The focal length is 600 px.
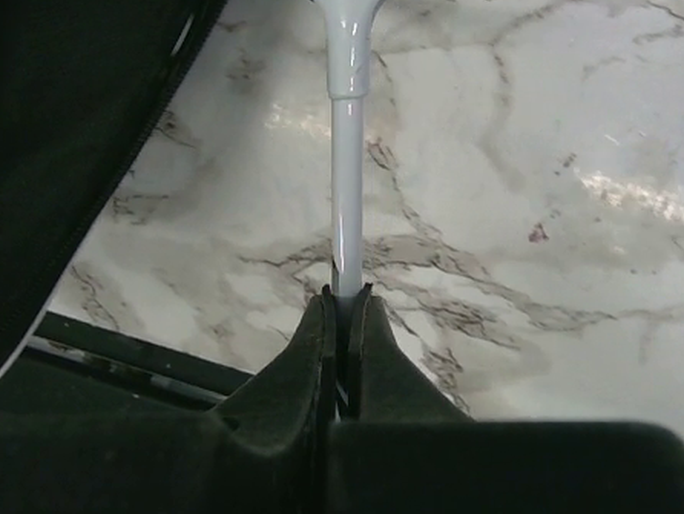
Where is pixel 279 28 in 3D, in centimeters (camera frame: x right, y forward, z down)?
(-2.3, 22.1, -8.5)

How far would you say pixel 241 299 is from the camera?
278 millimetres

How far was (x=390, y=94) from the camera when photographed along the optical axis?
222 mm

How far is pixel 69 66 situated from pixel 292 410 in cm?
15.8

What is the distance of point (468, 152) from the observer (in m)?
0.224

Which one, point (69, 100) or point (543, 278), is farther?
point (543, 278)

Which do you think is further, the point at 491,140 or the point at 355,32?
the point at 491,140

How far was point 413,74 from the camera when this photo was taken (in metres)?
0.217

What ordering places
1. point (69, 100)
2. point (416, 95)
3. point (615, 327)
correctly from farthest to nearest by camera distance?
1. point (615, 327)
2. point (416, 95)
3. point (69, 100)

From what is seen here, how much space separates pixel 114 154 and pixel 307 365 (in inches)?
5.22

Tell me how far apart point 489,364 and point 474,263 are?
0.162 feet

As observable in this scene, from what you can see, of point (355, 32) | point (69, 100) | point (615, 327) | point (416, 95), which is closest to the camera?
point (355, 32)

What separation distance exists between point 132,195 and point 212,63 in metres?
0.072

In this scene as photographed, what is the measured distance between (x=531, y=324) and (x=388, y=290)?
2.42 inches

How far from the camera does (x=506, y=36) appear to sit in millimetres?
203

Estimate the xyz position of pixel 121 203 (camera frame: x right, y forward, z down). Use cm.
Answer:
(-9.7, 27.1, -2.4)

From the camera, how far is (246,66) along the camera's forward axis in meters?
0.231

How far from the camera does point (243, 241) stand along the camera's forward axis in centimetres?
26.5

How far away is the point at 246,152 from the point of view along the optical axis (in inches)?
9.70

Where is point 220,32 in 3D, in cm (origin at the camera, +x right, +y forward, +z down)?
(-4.6, 22.8, -8.5)

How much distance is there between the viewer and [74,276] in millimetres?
296

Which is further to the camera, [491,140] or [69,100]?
[491,140]

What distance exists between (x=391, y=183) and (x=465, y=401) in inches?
4.24
